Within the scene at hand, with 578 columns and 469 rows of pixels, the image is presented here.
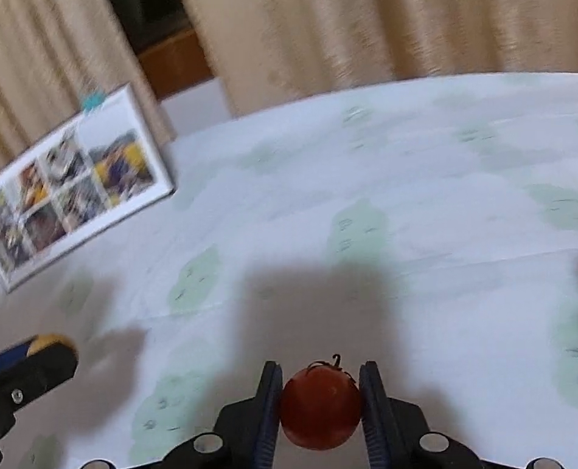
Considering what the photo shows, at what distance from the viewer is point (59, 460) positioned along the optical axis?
0.579ft

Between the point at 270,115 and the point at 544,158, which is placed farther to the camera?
the point at 270,115

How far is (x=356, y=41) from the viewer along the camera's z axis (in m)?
0.630

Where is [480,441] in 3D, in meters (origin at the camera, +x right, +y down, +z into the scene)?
(0.077, 0.082, 0.119)

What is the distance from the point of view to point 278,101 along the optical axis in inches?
27.59

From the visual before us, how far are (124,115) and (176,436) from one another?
0.355 m

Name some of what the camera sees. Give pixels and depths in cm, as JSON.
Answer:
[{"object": "small red fruit", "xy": [322, 406], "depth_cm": 9.9}]

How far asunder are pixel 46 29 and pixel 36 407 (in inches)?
26.59

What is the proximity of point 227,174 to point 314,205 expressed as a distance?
0.144 meters

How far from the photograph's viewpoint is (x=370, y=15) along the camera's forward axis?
598 millimetres

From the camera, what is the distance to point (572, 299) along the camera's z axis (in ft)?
0.496

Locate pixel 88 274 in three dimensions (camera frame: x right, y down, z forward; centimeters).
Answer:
(-21.2, 3.6, 35.2)

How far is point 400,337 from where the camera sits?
0.176m

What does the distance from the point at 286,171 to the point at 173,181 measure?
0.159 meters

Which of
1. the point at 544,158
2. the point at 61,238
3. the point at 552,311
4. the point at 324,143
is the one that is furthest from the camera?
the point at 61,238

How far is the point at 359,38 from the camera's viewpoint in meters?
0.627

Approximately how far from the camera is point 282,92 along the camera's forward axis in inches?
27.12

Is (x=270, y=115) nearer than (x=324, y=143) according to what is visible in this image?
No
